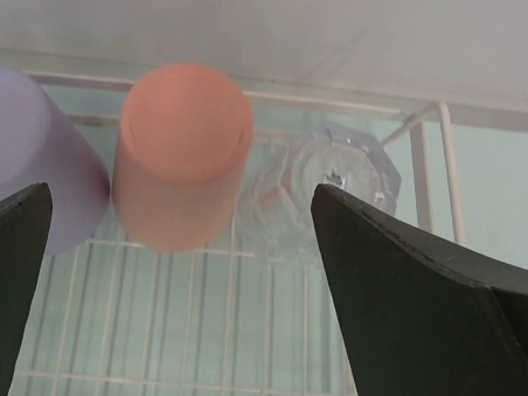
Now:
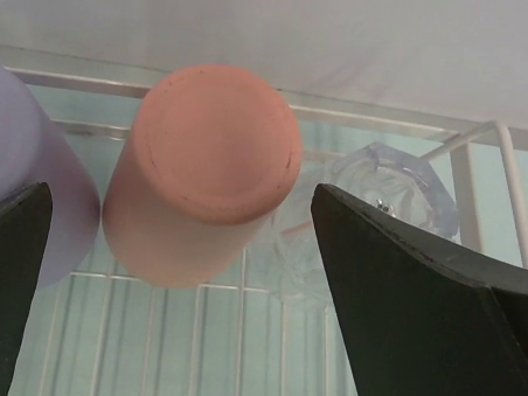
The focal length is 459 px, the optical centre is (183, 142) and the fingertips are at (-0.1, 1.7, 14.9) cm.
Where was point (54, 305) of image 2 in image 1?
[72, 269]
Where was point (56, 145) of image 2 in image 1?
[68, 134]
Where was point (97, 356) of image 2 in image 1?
[111, 312]
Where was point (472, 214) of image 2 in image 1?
[424, 185]
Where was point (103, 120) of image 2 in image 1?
[111, 113]
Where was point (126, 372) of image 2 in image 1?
[136, 326]
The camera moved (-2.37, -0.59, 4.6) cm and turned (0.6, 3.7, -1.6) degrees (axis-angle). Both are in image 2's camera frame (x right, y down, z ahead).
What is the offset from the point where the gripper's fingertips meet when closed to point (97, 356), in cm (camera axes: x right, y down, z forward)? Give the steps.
Same point in image 1: (111, 312)
Lens distortion: small
Without the rotation = (111, 312) rotated by (-0.6, -3.7, 1.6) degrees = (75, 317)
Disparity in y = 317 − 356 = -39 px
Pixels from centre = 317 − 142 = 175 px
Depth = (focal length × move down − pixels from centre × move ahead) ÷ disparity = (459 × (-0.59) − 175 × 4.6) ÷ (-39) = (-270.81 − 805) ÷ (-39) = -1075.81 ÷ (-39) = 27.6 cm
Right of the camera ≈ -5.3 cm
Down from the camera ≈ 13.1 cm
From the fingertips = (right, down, depth) − fingertips = (-5.3, 13.1, 27.6) − (-0.1, 1.7, 14.9) = (-5.2, 11.4, 12.7) cm
Would the fingertips close on that exact spot? no
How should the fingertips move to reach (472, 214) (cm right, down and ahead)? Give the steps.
Same point in image 1: (424, 185)
Lens distortion: small
Without the rotation = (424, 185) rotated by (-0.6, -3.7, 1.6) degrees = (386, 195)
Disparity in x = 386 − 472 = -86 px
Pixels from centre = 386 − 183 = 203 px
Depth = (focal length × move right − pixels from centre × move ahead) ÷ disparity = (459 × (-2.37) − 203 × 4.6) ÷ (-86) = (-1087.83 − 933.8) ÷ (-86) = -2021.63 ÷ (-86) = 23.5 cm
Right of the camera ≈ 15.0 cm
Down from the camera ≈ 3.7 cm
From the fingertips = (right, down, depth) − fingertips = (15.0, 3.7, 23.5) − (-0.1, 1.7, 14.9) = (15.1, 2.0, 8.6) cm
Would the fingertips close on that exact spot? no
